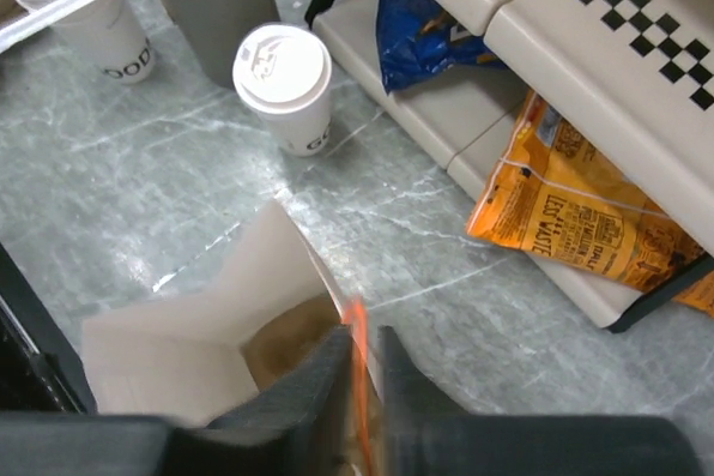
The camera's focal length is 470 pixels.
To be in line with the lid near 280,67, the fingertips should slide 3.4 inches left.
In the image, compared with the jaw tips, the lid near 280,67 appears higher.
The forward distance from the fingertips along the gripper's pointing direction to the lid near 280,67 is 12.9 inches.
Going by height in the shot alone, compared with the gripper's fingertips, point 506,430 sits lower.
